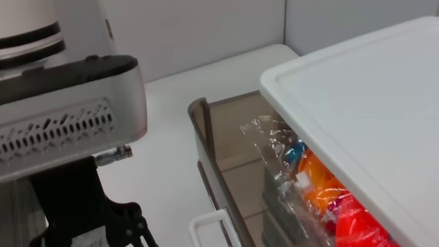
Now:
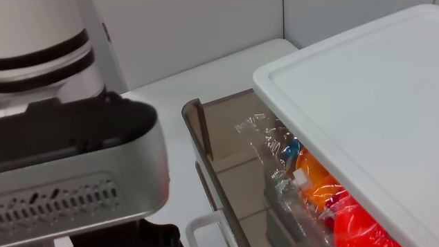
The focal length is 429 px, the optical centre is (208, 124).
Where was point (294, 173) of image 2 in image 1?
[297, 176]
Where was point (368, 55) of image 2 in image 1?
[374, 63]
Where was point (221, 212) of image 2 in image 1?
[224, 211]
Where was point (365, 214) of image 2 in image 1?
[369, 217]
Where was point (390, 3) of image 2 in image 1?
[394, 13]
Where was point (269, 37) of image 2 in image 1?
[270, 42]
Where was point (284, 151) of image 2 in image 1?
[288, 153]
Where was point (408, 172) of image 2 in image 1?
[413, 178]
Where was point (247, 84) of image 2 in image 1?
[247, 87]
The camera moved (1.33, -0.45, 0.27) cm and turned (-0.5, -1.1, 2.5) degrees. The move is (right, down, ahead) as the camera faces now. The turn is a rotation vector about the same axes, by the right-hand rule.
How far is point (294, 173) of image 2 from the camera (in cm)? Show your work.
Match in image 1: (297, 176)
Lens distortion: small
With the camera's turn undone = (297, 176) rotated by (0.5, 1.1, -2.5) degrees = (308, 168)
Parallax in x = 308 - 294 = 14 px
Pixels from centre = 308 - 208 = 100 px
Depth = (focal length * move right - pixels from centre * move ahead) / parallax = (429 * 1.33 - 100 * 0.27) / 14 = (570.57 - 27) / 14 = 543.57 / 14 = 38.8 cm
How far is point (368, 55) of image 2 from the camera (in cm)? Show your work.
Match in image 1: (374, 63)
Lens distortion: small
With the camera's turn undone = (374, 63) rotated by (0.5, 1.1, -2.5) degrees = (381, 51)
Parallax in x = 381 - 368 = 13 px
Pixels from centre = 381 - 208 = 173 px
Depth = (focal length * move right - pixels from centre * move ahead) / parallax = (429 * 1.33 - 173 * 0.27) / 13 = (570.57 - 46.71) / 13 = 523.86 / 13 = 40.3 cm
